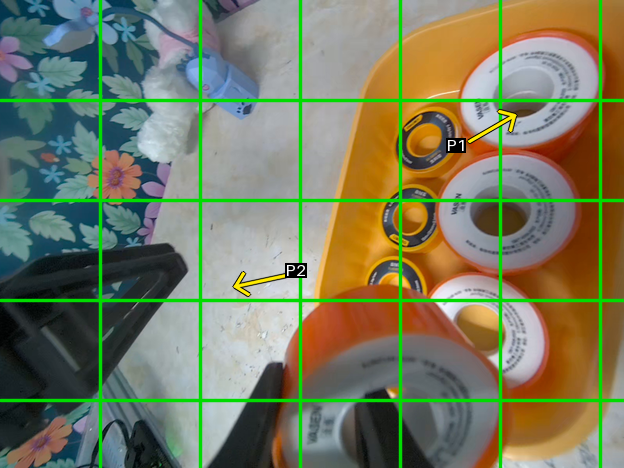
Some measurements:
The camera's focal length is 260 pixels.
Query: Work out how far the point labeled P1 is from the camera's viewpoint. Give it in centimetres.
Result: 18.4 cm.
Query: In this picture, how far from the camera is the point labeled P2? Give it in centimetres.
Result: 36.0 cm.
